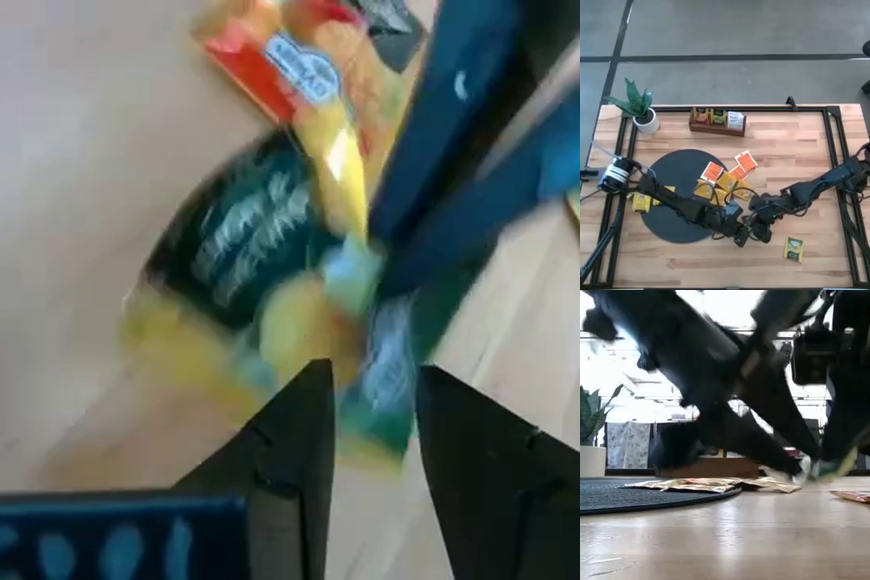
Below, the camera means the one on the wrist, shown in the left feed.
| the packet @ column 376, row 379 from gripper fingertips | 0.2 cm |
